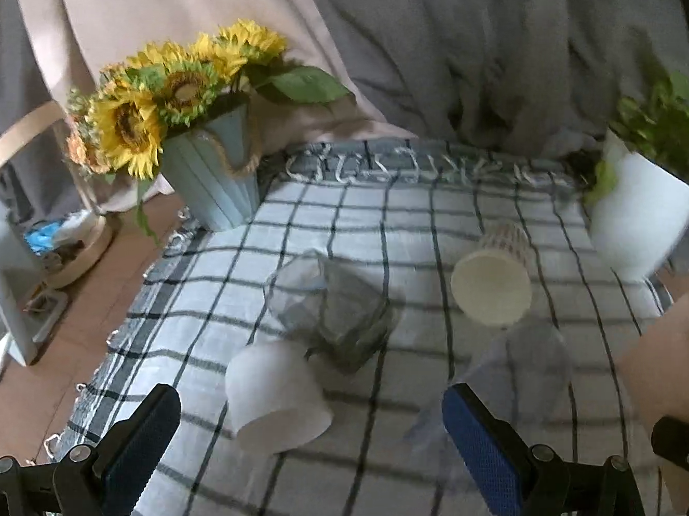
width check, the white cup at pixel (278, 410) vs 8 cm: is it wider -> No
Work out how far the white cup at pixel (278, 410) is from the camera's viewpoint. -> 17.8 cm
